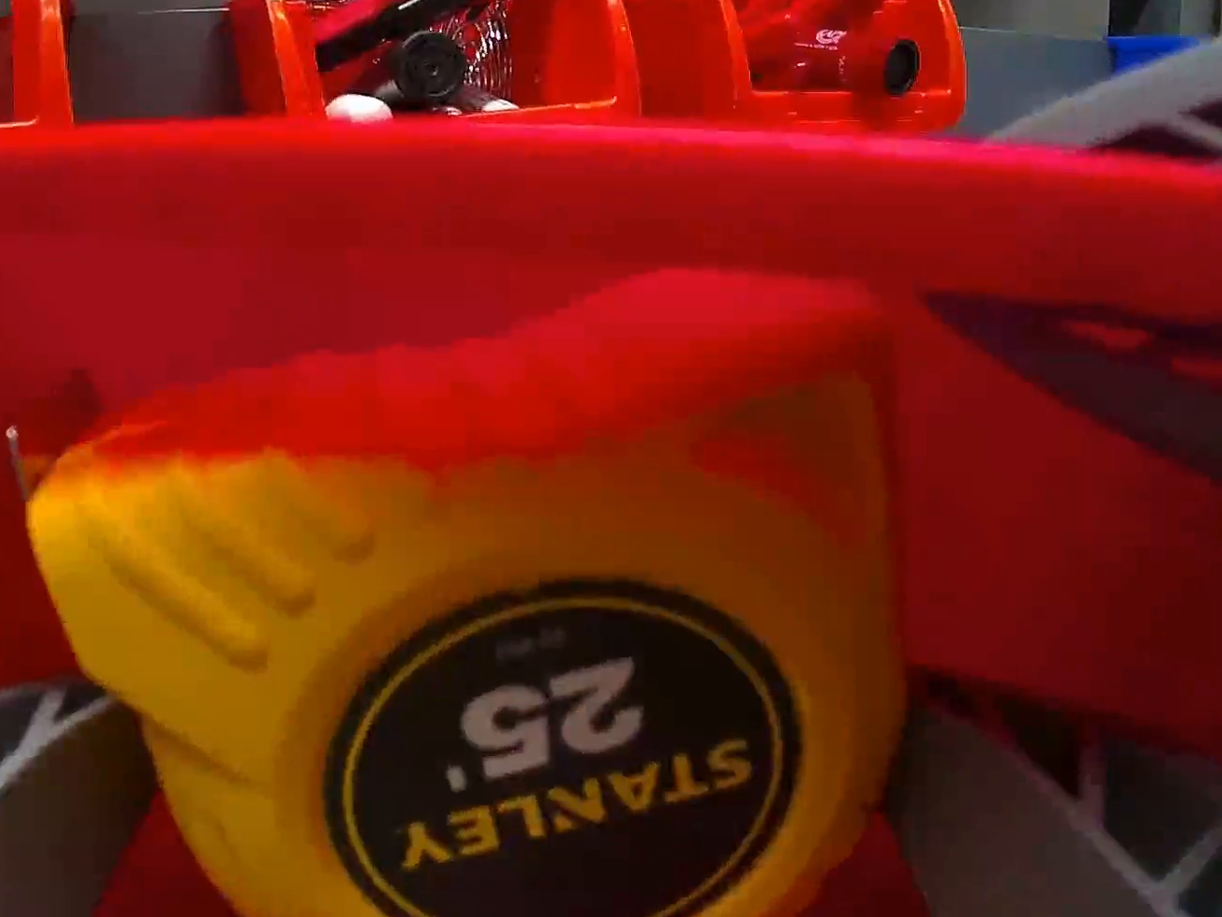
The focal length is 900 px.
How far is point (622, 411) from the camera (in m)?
0.071
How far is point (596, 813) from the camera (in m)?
0.079
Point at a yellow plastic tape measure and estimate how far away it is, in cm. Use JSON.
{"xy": [505, 646], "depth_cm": 7.3}
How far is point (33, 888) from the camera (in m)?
0.074
